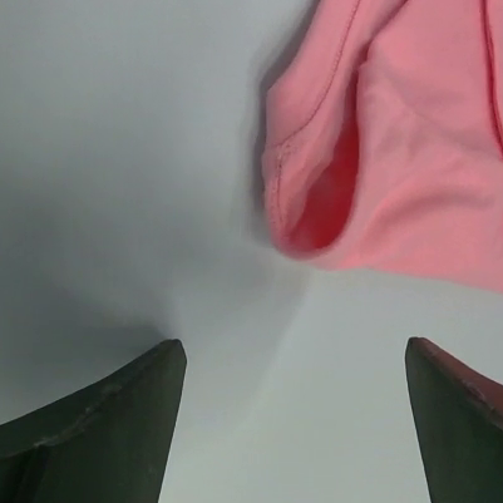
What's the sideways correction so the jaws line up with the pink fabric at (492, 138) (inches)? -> right by 3.8 in
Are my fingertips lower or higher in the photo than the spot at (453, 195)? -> lower
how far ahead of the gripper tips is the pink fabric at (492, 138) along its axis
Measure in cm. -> approx. 12.7 cm
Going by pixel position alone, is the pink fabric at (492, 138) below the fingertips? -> no
